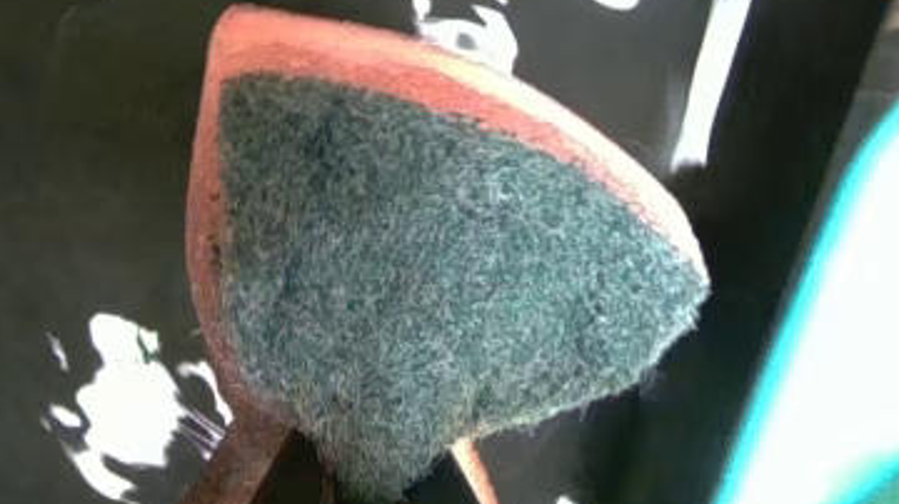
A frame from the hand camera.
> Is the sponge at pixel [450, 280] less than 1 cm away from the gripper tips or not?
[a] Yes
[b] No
b
